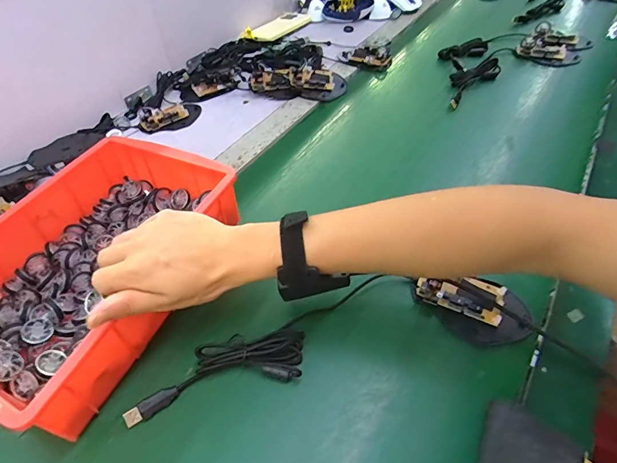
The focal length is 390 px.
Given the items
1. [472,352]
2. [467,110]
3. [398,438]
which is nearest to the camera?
[398,438]

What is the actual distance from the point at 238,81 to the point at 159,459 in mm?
610

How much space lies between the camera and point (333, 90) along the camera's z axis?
68.0cm

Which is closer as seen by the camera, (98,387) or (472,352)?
(98,387)

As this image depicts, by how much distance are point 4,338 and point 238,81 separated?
21.62 inches

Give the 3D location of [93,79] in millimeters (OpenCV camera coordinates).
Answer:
(-358, -252, 601)

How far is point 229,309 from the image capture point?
0.403 m

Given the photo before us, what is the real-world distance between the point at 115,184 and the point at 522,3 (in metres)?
0.997

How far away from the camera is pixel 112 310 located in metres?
0.294

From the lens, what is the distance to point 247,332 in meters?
0.402

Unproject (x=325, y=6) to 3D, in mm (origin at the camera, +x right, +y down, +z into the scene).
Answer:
(39, -539, 900)

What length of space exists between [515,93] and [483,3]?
0.441 meters

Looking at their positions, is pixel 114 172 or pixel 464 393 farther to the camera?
pixel 114 172

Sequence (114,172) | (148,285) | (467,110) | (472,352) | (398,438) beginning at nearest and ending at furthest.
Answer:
(148,285) < (398,438) < (472,352) < (114,172) < (467,110)

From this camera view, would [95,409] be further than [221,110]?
No

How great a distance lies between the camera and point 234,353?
14.13 inches

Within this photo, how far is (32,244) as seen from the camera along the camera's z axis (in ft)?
1.371

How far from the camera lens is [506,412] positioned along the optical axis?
322mm

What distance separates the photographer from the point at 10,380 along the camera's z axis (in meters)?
0.320

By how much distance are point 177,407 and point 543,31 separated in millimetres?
895

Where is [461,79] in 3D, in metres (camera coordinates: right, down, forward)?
(0.264, -0.267, 0.686)

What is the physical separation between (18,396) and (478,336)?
412 mm

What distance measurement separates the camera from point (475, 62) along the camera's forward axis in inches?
29.26
